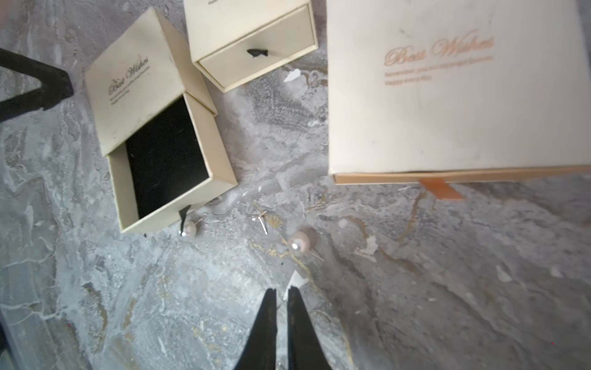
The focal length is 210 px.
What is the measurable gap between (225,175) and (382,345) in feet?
0.417

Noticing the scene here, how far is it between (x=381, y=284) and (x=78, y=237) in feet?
0.857

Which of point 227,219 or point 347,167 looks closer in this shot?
point 347,167

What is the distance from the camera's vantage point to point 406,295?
11.1 cm

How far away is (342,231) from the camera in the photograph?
12.5 centimetres

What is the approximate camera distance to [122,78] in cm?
15.2

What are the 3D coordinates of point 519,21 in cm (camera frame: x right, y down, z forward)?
(9.4, -6.0, 8.2)

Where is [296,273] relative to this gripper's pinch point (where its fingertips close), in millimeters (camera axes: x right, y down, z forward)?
(7, 3, 35)

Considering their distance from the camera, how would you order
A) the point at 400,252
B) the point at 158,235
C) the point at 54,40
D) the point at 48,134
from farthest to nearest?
the point at 54,40
the point at 48,134
the point at 158,235
the point at 400,252

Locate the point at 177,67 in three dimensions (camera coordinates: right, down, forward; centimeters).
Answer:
(-7.1, -7.2, 13.8)

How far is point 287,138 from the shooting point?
14.4cm

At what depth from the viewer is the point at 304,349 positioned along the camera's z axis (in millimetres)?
61

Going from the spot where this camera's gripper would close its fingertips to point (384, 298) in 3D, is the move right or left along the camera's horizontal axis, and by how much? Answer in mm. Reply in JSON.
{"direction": "right", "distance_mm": 55}

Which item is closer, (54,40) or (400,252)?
(400,252)

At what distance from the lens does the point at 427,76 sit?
90 mm

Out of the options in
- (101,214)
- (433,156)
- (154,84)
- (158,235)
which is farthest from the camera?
(101,214)

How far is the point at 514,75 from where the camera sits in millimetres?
80

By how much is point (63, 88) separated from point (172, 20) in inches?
4.38

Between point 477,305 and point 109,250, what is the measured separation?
0.261 metres

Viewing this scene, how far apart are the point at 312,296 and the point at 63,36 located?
39.3 cm

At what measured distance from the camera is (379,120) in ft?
0.306

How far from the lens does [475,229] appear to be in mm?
106

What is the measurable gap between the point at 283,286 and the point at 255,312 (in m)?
0.025

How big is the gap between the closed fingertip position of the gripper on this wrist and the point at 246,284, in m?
0.052

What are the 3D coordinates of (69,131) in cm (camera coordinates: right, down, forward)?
(-23.2, -5.1, 22.3)

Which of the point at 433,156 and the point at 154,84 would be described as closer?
the point at 433,156

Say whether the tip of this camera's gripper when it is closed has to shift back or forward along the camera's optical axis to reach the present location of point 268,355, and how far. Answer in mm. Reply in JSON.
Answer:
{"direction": "back", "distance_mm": 34}
